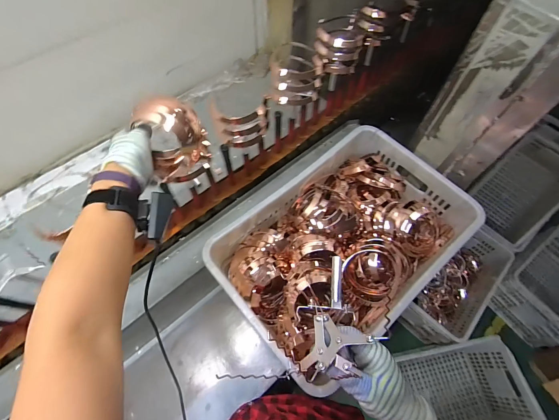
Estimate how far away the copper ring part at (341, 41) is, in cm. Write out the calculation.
Edge pixels: (338, 16), (338, 75)
Physical size ≈ 14.3 cm
Size in the image = 75 - 16 = 59 px
Focal length ≈ 290 px
Distance = focal length · physical size / size in the image = 290 · 14.3 / 59 = 70.3 cm
